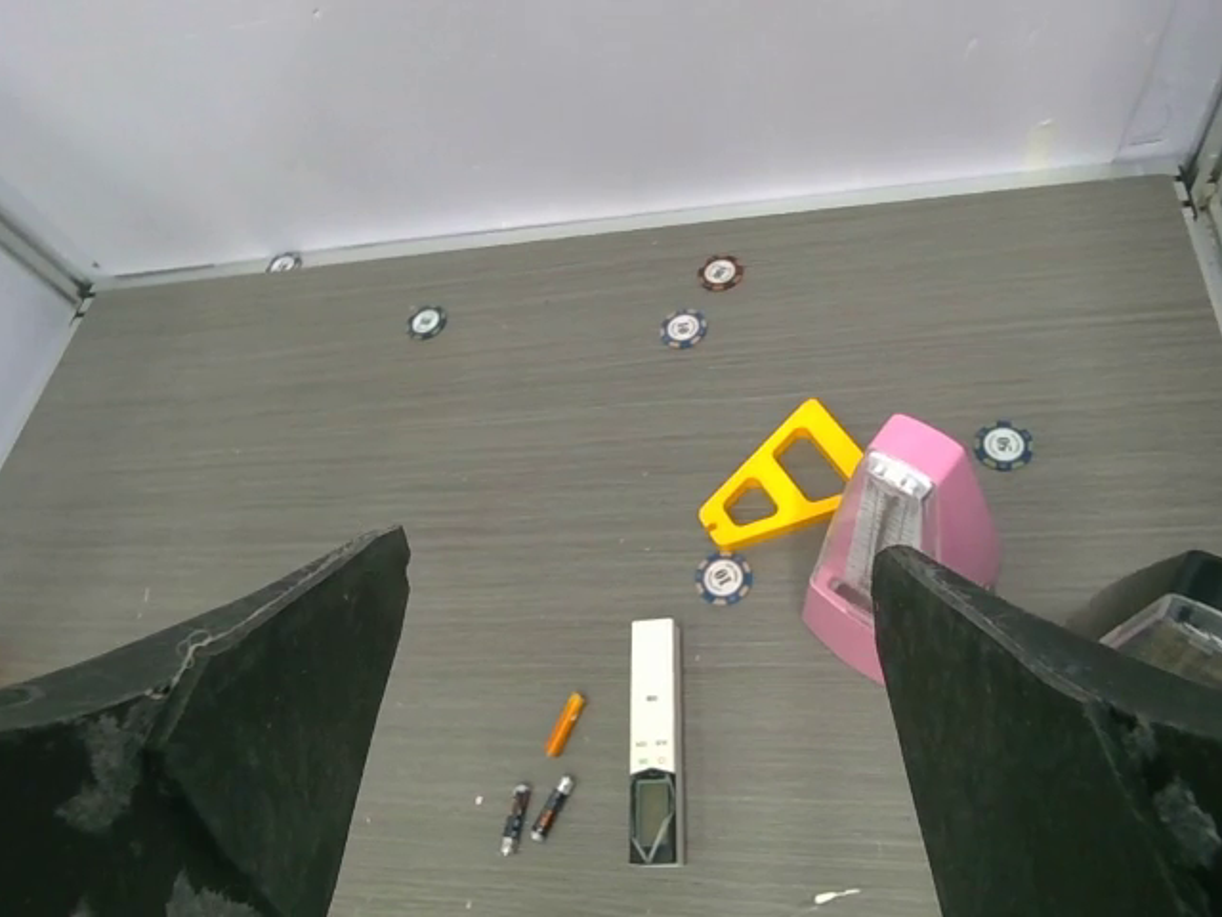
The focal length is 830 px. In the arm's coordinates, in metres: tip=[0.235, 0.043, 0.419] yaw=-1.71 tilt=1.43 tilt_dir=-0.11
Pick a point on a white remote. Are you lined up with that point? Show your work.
White remote: pixel (655, 736)
Where the gripper would land if lowered vertically: (811, 837)
Gap right in the image ≈ -0.090 m
Gap up in the image ≈ 0.058 m
Image right, in the arm's axes = (cos(yaw), sin(yaw)) = (cos(-1.71), sin(-1.71)) = (-0.139, -0.990)
Image up, in the arm's axes = (-sin(yaw), cos(yaw)) = (0.990, -0.139)
Move = gap right × image right + gap up × image up = -0.090 × (-0.139, -0.990) + 0.058 × (0.990, -0.139) = (0.070, 0.081) m
Target = tip + move = (0.235, 0.043) + (0.070, 0.081) = (0.305, 0.124) m
Distance to move = √(0.070² + 0.081²) = 0.107 m
Lined up (within 0.02 m)? 0.107 ≥ 0.02, so no
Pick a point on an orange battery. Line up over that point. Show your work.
Orange battery: pixel (564, 725)
Where the gripper would land if lowered vertically: (811, 837)
Gap right in the image ≈ -0.157 m
Gap up in the image ≈ 0.073 m
Image right, in the arm's axes = (cos(yaw), sin(yaw)) = (cos(-1.71), sin(-1.71)) = (-0.139, -0.990)
Image up, in the arm's axes = (-sin(yaw), cos(yaw)) = (0.990, -0.139)
Move = gap right × image right + gap up × image up = -0.157 × (-0.139, -0.990) + 0.073 × (0.990, -0.139) = (0.094, 0.145) m
Target = tip + move = (0.235, 0.043) + (0.094, 0.145) = (0.329, 0.188) m
Distance to move = √(0.094² + 0.145²) = 0.173 m
Already lined up (within 0.02 m)? 0.173 ≥ 0.02, so no
